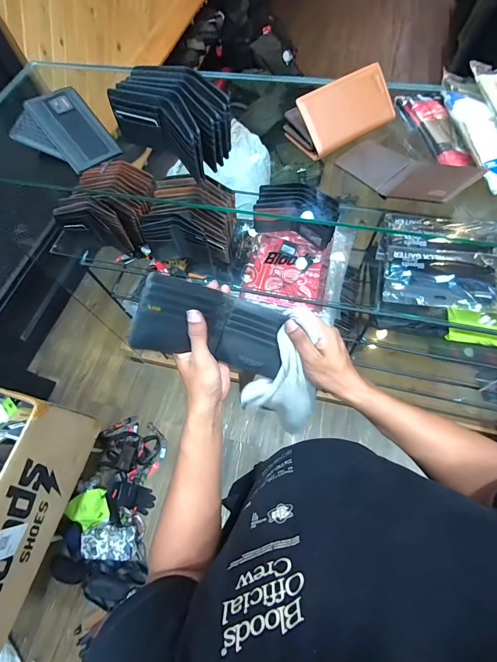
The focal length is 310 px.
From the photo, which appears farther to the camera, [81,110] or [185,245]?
[185,245]

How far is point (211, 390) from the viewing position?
15.53 inches

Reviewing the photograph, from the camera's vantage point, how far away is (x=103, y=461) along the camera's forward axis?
143.5 centimetres

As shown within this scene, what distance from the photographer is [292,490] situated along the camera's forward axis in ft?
1.218

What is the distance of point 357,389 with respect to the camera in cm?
41.0

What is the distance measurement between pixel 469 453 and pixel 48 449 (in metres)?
0.972

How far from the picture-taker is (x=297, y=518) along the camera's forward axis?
323 millimetres

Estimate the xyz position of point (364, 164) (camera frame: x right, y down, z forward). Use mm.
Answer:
(197, -282, 520)

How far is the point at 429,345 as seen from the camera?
1.539 meters

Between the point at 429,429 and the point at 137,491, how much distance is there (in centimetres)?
135.6

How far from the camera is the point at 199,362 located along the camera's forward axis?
1.253 ft

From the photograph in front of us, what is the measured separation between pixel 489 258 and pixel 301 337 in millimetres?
636

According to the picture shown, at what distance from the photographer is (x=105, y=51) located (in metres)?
1.585

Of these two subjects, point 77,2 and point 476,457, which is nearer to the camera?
point 476,457

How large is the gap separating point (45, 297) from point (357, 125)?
1.636 metres

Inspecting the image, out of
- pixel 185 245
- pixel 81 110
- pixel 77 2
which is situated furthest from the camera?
pixel 77 2

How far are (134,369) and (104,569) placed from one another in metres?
0.865

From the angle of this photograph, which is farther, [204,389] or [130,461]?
[130,461]

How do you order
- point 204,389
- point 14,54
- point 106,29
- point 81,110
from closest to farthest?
point 204,389
point 81,110
point 14,54
point 106,29

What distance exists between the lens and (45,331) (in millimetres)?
1660

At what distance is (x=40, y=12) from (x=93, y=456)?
75.43 inches

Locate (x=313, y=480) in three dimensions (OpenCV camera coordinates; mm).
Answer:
(79, 182, 374)

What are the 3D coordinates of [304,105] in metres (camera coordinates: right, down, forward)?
(0.094, -0.379, 0.515)
